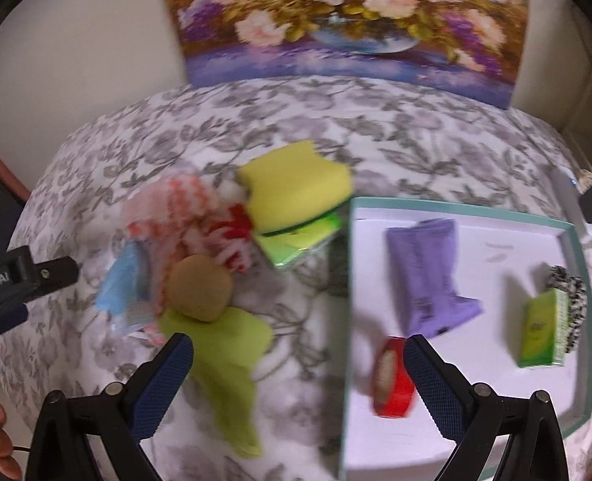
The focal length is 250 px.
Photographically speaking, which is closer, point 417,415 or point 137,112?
point 417,415

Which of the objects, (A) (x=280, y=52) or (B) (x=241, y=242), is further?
(A) (x=280, y=52)

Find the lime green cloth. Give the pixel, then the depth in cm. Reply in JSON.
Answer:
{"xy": [226, 378], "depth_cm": 15.9}

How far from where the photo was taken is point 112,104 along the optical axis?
1.472ft

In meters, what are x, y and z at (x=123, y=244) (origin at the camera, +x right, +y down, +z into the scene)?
(-0.204, 0.001, 0.249)

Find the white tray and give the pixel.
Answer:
[571, 236]

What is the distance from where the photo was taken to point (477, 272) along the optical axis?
0.186 m

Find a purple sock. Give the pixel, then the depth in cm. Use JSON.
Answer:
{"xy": [427, 276], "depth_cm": 16.7}

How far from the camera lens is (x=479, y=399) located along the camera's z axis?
52 mm

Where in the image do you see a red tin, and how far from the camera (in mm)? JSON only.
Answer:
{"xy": [394, 383], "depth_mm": 115}

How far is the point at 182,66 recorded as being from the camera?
0.396 m

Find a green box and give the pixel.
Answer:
[542, 329]

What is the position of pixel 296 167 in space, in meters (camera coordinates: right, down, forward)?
(0.000, -0.058, 0.195)

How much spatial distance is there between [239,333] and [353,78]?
40.3 cm

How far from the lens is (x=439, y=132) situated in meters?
0.271

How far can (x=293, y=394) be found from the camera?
16.5 cm

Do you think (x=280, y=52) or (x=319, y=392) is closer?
(x=319, y=392)

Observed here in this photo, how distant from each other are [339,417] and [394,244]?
145 millimetres

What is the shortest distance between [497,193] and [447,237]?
13.4 cm

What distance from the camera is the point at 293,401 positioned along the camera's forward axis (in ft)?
0.533

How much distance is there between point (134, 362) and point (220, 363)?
0.105 meters

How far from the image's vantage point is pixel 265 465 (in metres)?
0.137

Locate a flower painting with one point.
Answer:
(349,25)
